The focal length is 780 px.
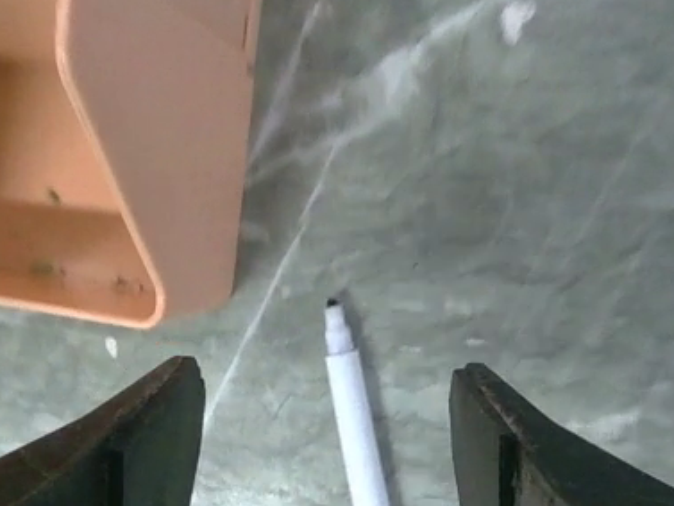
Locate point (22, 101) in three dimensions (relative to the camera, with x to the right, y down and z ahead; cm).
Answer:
(-8.8, -4.2, 22.1)

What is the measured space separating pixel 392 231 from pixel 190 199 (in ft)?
0.18

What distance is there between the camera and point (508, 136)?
0.20m

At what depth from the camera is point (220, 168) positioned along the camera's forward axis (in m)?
0.19

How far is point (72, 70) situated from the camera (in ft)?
0.42

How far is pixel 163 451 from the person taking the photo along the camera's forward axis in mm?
122

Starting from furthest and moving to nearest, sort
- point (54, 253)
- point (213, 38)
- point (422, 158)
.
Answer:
point (54, 253) → point (422, 158) → point (213, 38)

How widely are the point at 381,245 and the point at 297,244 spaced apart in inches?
0.90

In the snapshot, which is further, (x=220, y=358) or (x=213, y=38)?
(x=220, y=358)

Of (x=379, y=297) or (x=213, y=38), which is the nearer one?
(x=213, y=38)

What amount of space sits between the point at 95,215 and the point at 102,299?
0.108 feet

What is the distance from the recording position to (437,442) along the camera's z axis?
20.2cm

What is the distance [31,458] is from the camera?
0.10 m

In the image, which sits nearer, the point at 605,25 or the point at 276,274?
the point at 605,25

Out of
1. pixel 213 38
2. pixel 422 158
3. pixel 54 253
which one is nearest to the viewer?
pixel 213 38

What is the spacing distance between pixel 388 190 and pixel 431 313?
3.4cm

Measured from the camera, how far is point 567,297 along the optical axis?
0.634ft

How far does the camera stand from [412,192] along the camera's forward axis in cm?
20.1

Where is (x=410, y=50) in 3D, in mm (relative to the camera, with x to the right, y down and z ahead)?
(19, -52, 200)

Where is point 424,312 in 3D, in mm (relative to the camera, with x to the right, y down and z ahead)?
(23, 15, 202)

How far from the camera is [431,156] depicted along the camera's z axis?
0.20m

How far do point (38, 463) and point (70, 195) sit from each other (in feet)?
0.46
